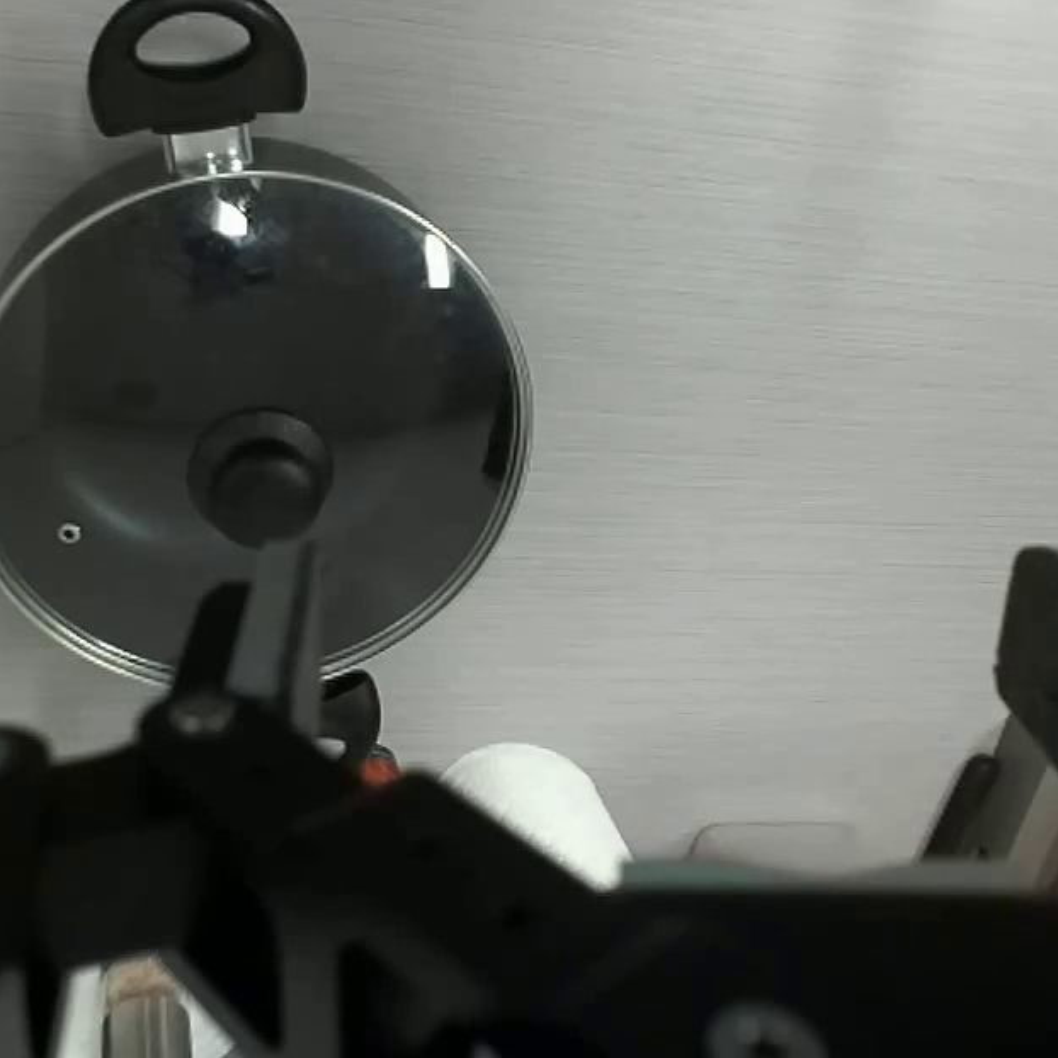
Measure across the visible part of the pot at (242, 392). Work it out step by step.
Physical size ≈ 25.5 cm
Edge pixels: (143, 677), (348, 162)
Apparent size = √((348 − 143)² + (677 − 162)²) = 554 px
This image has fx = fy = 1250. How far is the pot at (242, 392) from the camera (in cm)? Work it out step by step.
Depth = focal length × physical size / apparent size = 1250 × 25.5 / 554 = 57.5 cm
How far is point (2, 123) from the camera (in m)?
0.573
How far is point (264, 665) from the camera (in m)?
0.126
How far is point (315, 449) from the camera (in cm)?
52.7
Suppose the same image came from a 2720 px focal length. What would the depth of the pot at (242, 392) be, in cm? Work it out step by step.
Depth = focal length × physical size / apparent size = 2720 × 25.5 / 554 = 125.2 cm
